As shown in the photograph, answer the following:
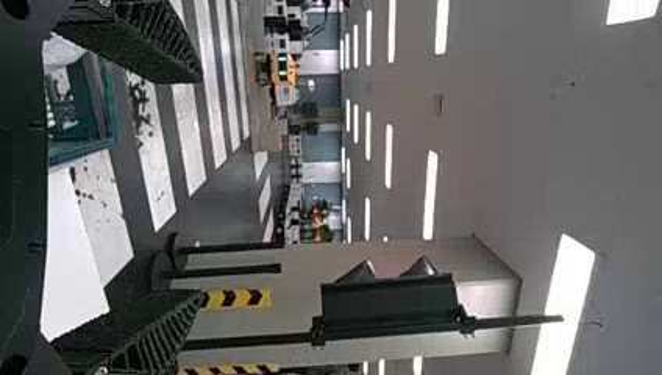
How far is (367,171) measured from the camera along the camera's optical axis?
875.4cm

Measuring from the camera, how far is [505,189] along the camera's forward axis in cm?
273.3

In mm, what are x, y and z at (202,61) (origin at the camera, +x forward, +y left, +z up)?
(3622, 1386, 1337)

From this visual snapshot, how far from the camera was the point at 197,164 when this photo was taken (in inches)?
132.39

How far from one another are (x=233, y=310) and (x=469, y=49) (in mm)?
3116

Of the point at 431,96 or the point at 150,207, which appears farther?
the point at 431,96

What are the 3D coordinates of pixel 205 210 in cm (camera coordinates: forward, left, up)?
(356.6, 132.7, -25.5)

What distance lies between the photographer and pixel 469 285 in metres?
2.518

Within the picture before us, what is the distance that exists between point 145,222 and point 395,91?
187.12 inches

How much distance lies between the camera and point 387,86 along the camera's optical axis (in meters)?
6.507

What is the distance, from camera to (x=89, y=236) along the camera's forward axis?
1712 millimetres

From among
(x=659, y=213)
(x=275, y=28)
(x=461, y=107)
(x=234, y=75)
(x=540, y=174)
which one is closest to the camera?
(x=659, y=213)

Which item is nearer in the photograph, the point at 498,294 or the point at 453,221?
the point at 498,294

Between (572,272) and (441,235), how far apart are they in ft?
6.764

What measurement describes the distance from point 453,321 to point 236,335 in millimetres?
1628

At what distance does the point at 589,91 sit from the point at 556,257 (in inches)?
40.72

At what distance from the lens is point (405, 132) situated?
5457mm

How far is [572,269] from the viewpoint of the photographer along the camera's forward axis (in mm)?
2045

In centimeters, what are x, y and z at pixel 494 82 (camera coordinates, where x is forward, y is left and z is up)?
(281.9, -136.4, 87.1)

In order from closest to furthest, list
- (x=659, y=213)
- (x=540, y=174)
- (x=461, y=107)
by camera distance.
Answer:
1. (x=659, y=213)
2. (x=540, y=174)
3. (x=461, y=107)

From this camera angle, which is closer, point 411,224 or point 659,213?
point 659,213

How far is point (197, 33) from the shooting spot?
3467 millimetres

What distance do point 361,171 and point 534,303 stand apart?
7339mm
